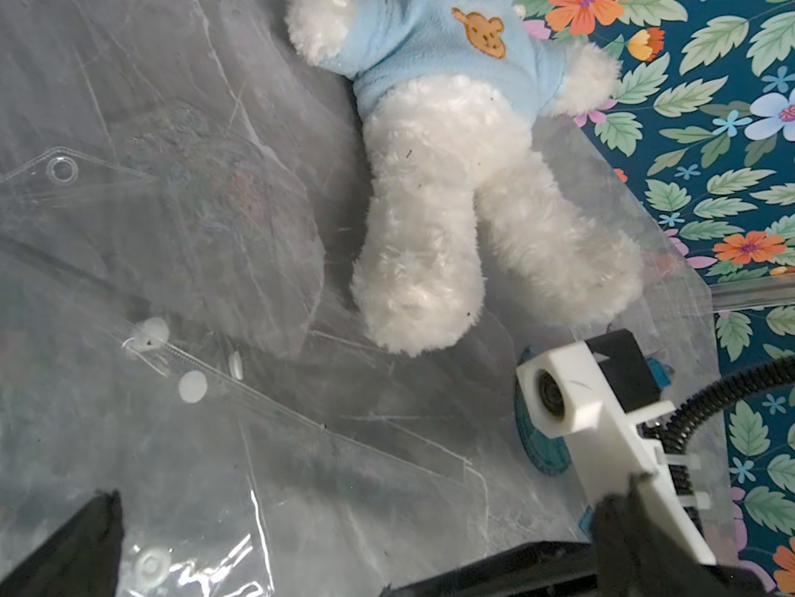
Q1. What's the along-axis gap between the gripper tips and the white teddy bear, in m?
A1. 0.229m

Q2. how much to nudge the hand left or right for the white teddy bear
[m]
A2. 0.049m to the right

Q3. how far up or down should you move the gripper, in its own frame, to line up on the white teddy bear, in m?
A3. 0.028m up

